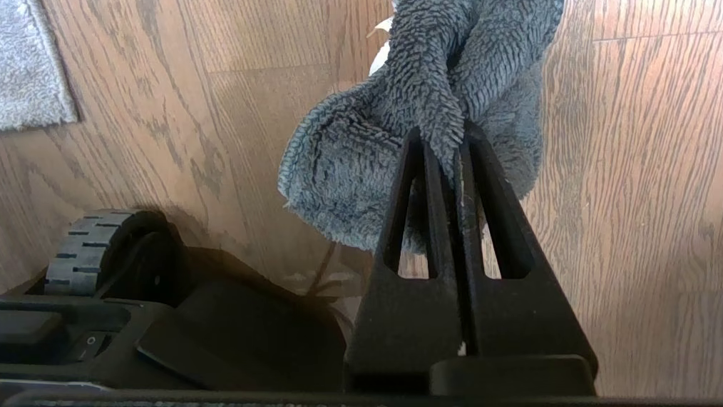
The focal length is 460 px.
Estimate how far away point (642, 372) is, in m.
0.615
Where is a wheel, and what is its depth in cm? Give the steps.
Location: (103, 233)
Edges: (75, 221), (116, 269)
Size in pixels = √((116 - 75)² + (269 - 221)²) = 63 px
Physical size ≈ 6.3 cm
Depth = focal length · physical size / size in pixels = 460 · 6.3 / 63 = 46.0 cm
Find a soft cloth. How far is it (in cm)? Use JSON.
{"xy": [8, 84], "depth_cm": 45.9}
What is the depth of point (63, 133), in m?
0.502
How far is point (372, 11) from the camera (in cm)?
43.7
